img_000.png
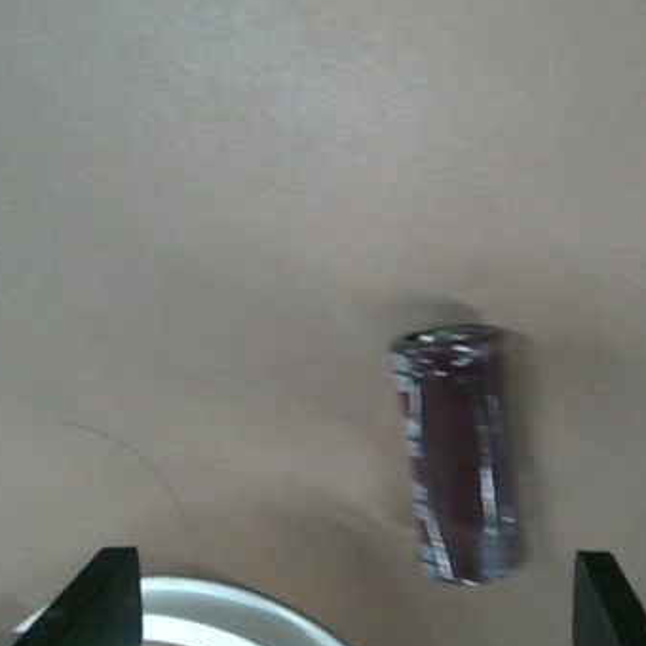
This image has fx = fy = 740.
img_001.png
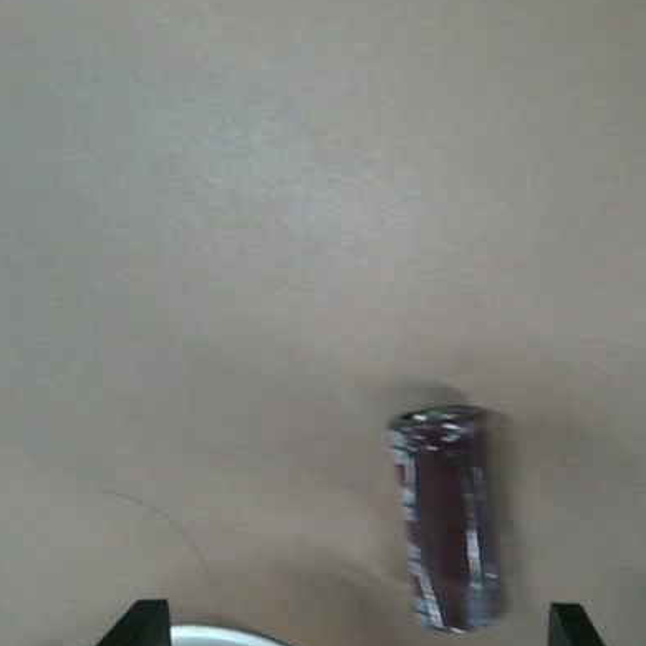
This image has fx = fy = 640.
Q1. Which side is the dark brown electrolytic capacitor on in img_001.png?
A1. Right.

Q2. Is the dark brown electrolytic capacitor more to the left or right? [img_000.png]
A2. Right.

